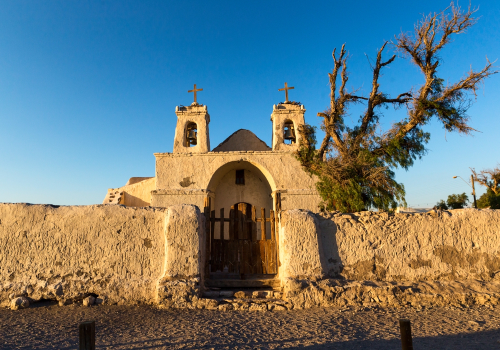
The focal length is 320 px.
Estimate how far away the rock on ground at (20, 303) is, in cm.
490.2
